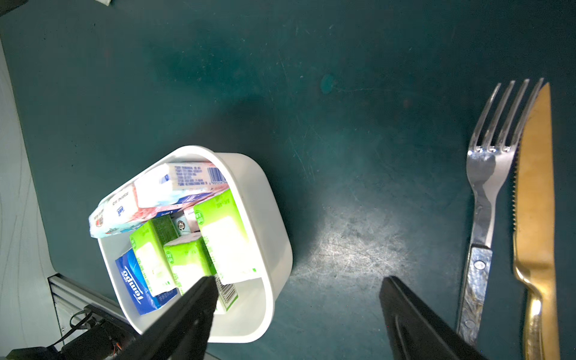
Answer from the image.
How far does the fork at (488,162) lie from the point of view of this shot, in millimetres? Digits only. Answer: 143
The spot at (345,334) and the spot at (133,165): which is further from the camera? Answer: spot at (133,165)
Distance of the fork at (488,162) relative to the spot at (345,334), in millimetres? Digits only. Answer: 192
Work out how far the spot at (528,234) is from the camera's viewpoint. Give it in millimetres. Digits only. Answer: 139
